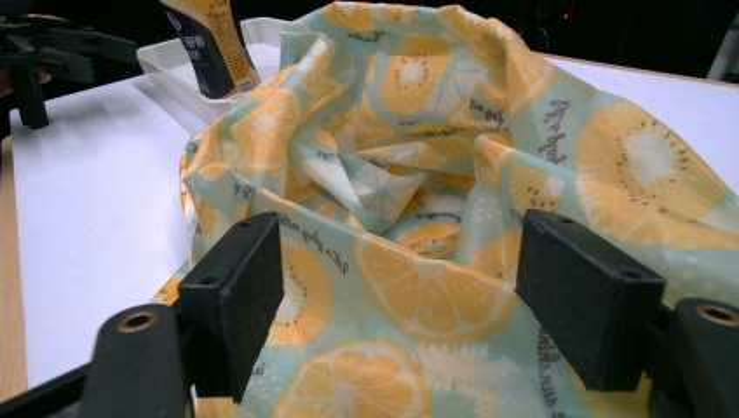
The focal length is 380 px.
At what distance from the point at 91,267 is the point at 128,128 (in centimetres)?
21.3

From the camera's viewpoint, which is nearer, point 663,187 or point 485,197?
point 663,187

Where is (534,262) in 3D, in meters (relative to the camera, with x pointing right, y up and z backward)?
(0.039, -0.013, -0.090)

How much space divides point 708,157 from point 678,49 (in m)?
1.81

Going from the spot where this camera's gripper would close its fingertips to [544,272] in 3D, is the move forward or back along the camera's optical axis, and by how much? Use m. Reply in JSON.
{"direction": "back", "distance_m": 0.026}

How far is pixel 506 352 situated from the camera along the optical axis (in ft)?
0.36

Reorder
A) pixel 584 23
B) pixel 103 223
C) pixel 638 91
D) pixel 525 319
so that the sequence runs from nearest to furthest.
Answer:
1. pixel 525 319
2. pixel 103 223
3. pixel 638 91
4. pixel 584 23

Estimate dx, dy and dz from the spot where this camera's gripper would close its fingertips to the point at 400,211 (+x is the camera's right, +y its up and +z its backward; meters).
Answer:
(0.009, 0.005, -0.110)

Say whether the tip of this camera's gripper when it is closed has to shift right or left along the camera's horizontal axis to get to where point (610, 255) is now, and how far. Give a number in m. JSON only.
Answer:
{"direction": "right", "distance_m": 0.036}

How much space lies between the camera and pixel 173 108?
42.0cm

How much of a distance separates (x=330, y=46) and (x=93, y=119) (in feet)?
1.14

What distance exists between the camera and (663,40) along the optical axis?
61.58 inches

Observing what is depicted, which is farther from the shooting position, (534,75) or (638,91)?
(638,91)

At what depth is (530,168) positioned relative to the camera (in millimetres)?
130

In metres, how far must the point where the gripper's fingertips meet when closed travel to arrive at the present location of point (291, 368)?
0.06

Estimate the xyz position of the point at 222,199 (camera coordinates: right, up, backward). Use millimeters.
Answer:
(-61, 4, -156)

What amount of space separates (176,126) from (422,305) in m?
0.36

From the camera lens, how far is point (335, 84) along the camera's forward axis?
0.714ft

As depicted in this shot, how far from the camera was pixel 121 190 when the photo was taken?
0.30 m

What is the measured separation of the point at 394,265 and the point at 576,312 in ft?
0.19

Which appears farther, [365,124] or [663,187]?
[365,124]

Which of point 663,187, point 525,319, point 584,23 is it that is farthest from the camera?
point 584,23

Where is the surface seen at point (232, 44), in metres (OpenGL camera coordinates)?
(-0.125, 0.151, -0.347)

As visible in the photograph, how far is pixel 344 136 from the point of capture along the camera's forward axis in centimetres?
22.5

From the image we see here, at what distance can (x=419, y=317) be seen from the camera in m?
0.12

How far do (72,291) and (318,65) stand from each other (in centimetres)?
19.4

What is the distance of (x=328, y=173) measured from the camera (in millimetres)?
207
